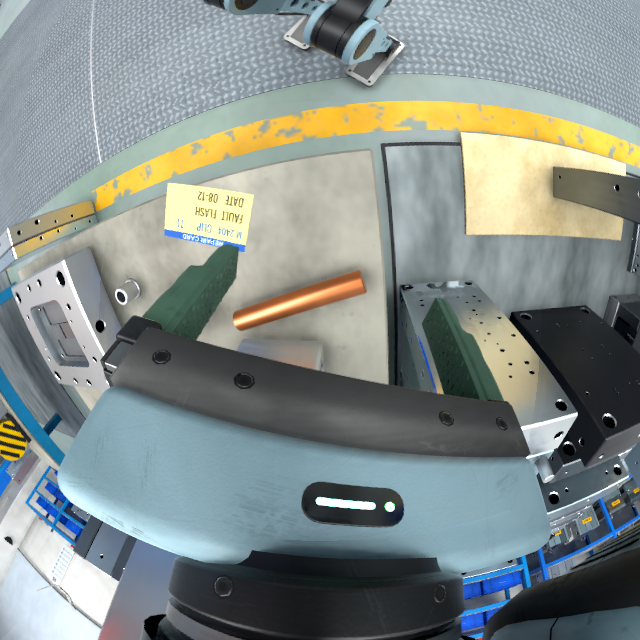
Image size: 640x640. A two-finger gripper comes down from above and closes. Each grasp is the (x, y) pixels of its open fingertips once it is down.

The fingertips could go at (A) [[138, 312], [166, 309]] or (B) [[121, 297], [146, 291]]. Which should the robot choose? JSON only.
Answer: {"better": "B", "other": "misses"}

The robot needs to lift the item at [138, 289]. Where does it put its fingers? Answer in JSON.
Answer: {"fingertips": [[126, 275], [136, 302]]}

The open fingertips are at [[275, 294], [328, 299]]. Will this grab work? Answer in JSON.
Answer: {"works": false, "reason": "too_narrow"}

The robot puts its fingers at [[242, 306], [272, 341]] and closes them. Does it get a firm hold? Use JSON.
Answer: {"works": false, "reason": "off_balance"}

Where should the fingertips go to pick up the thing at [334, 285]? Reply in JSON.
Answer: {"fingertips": [[289, 281], [304, 314]]}

